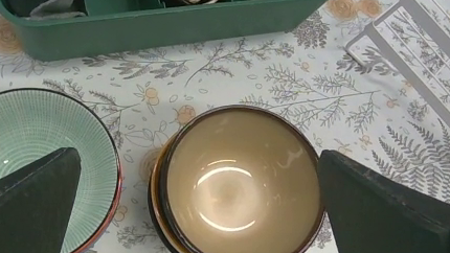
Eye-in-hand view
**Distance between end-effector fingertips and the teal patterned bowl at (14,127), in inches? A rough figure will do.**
7

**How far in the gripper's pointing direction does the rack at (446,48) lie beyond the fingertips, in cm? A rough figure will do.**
19

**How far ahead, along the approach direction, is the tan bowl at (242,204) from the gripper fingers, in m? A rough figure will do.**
0.06

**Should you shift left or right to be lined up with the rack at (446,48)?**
right

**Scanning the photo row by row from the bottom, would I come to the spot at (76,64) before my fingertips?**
no

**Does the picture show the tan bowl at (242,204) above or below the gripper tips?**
below

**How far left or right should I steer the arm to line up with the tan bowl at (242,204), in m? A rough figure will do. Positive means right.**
0.03

